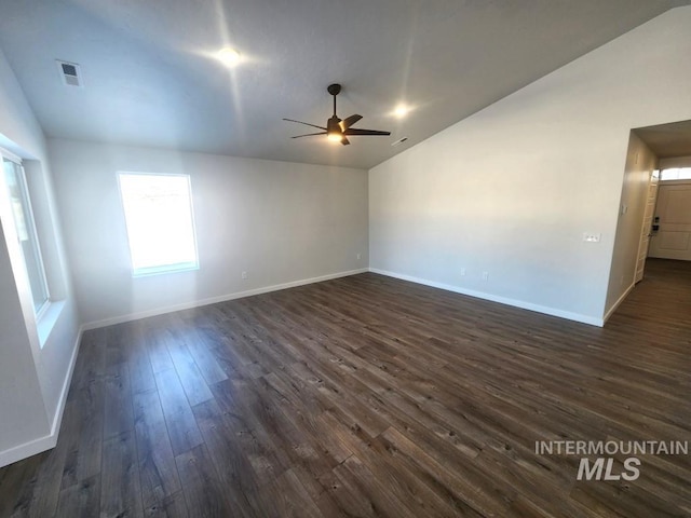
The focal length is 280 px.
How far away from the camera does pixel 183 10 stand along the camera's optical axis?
2.02 m

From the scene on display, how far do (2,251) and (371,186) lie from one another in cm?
579

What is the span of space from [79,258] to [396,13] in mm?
4670

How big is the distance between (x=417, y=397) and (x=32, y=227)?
4.07m

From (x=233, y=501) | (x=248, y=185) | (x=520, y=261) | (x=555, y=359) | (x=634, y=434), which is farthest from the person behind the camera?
(x=248, y=185)

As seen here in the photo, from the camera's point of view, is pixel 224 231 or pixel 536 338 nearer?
pixel 536 338

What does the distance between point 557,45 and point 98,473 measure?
549cm

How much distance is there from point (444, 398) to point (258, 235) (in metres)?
4.08

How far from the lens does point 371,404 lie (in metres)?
2.21

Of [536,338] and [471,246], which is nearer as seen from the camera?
[536,338]

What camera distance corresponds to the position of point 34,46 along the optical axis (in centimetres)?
212

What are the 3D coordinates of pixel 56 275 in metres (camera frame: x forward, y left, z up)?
(3.06, 3.19, -0.19)

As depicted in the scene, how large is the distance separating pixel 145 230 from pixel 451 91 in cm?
483

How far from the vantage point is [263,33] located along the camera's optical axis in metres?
2.33

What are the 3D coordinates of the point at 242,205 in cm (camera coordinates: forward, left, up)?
(489, 182, 94)

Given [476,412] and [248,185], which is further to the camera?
[248,185]

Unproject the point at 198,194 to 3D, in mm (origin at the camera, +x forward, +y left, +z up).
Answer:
(4449, 2372, 1034)

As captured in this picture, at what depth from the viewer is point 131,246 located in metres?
4.03

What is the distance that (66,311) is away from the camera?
9.87 feet

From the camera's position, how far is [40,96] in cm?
264

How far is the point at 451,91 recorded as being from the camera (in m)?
3.66

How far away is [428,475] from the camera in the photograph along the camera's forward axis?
160 centimetres

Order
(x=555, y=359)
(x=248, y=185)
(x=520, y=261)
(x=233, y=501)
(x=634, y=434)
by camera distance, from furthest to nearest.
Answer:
1. (x=248, y=185)
2. (x=520, y=261)
3. (x=555, y=359)
4. (x=634, y=434)
5. (x=233, y=501)
